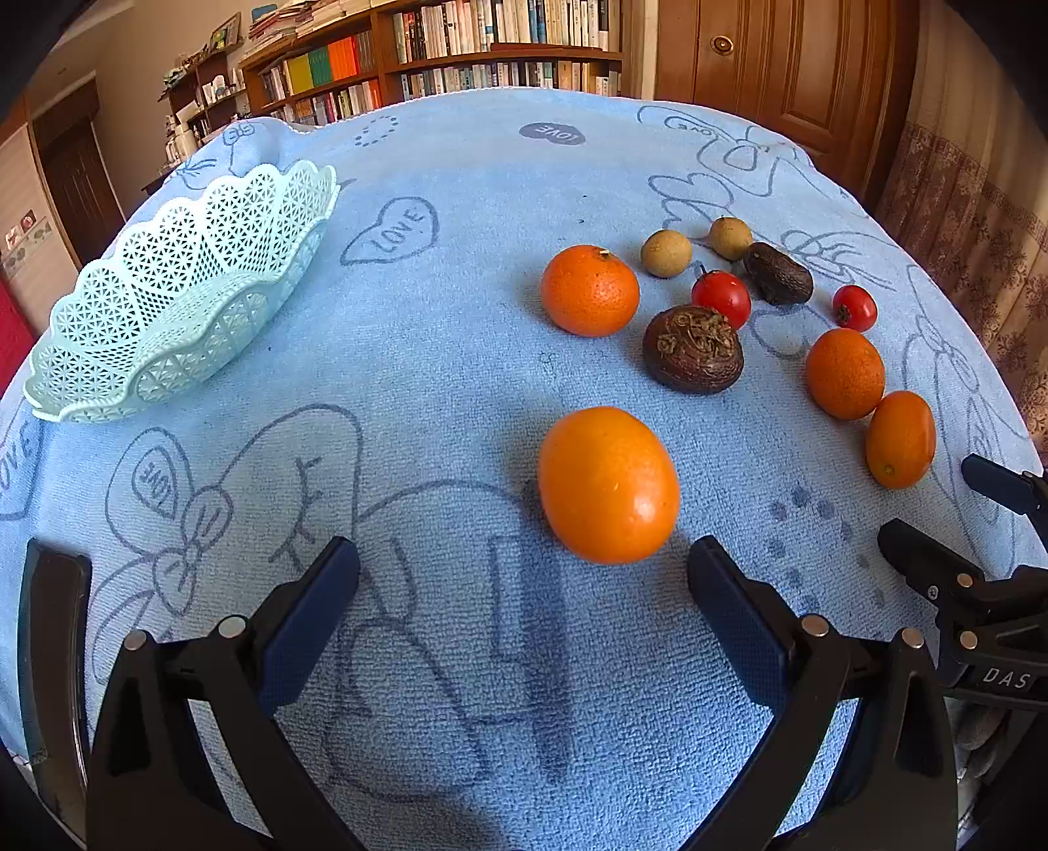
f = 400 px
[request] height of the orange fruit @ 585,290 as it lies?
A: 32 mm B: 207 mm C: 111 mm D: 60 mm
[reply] A
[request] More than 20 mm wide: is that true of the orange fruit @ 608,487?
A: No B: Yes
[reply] B
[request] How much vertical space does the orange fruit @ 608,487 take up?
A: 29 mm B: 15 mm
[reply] A
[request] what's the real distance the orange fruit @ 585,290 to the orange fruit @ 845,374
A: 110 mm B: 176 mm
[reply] A
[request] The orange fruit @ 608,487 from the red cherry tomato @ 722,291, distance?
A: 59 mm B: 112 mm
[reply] B
